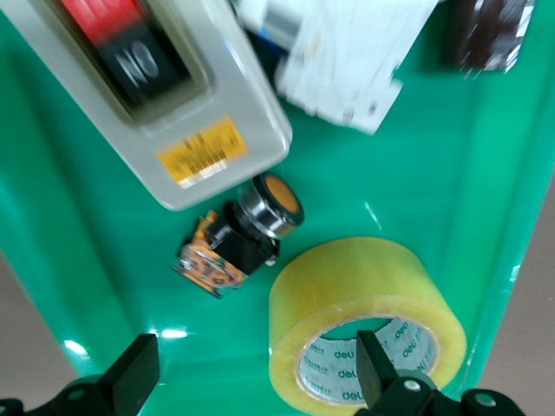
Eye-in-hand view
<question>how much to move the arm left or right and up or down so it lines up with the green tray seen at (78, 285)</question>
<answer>4.0 in to the left / 0.7 in up</answer>
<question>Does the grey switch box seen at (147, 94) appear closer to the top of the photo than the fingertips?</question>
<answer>yes</answer>
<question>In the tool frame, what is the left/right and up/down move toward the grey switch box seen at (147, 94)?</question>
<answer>1.2 in to the left / 4.1 in up</answer>
